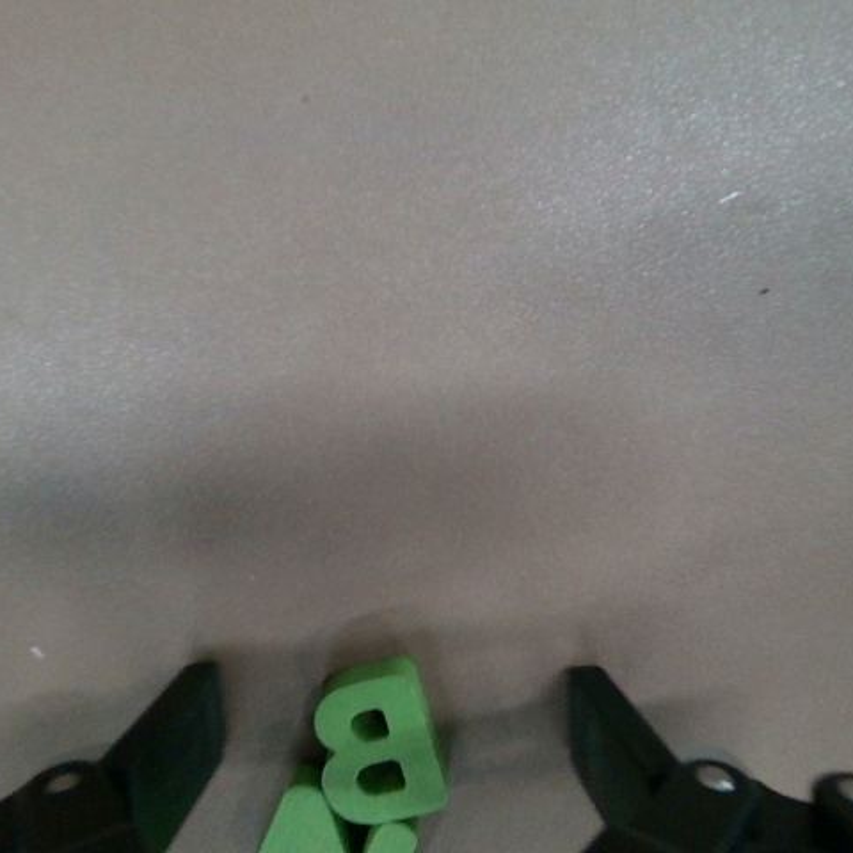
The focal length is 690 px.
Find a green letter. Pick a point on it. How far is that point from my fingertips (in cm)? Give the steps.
Where the fingertips would meet: pixel (397, 679), depth: about 16.4 cm
Green letter: pixel (381, 777), depth: about 13.9 cm
Forward = object depth - fingertip depth = 13.9 - 16.4 = -2.5 cm
Right of the fingertips: about -0.2 cm
Down from the fingertips: about 1.1 cm
Straight-line distance = sqrt(forward^2 + right^2 + down^2) = sqrt((-2.5)^2 + (-0.2)^2 + 1.1^2) = 2.7 cm
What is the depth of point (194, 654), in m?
0.146
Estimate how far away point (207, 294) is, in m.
0.136
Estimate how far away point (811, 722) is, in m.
0.142
